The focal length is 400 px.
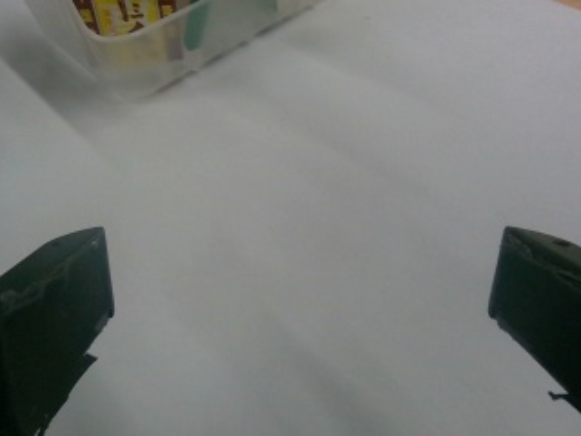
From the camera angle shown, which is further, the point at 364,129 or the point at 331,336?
the point at 364,129

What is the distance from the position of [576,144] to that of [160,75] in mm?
261

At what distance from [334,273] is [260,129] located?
10.8 centimetres

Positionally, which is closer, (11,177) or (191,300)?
(191,300)

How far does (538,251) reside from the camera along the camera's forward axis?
79 millimetres

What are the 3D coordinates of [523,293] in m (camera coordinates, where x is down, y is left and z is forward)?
(0.015, -0.047, 0.082)

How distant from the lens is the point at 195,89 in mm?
268

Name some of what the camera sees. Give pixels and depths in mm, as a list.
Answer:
- tub (155, 46): 232 mm

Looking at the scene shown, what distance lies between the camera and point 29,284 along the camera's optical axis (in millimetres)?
62

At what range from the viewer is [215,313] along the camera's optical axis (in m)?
0.182

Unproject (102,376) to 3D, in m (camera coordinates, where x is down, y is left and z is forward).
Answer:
(0.068, 0.081, 0.164)

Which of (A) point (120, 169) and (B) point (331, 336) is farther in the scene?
(A) point (120, 169)

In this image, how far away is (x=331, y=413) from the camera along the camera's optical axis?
6.18 inches

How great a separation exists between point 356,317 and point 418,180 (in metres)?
0.090

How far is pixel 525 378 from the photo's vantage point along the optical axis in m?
0.166

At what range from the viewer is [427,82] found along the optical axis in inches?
10.98

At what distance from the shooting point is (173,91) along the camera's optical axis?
0.267 meters

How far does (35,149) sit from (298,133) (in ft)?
0.538
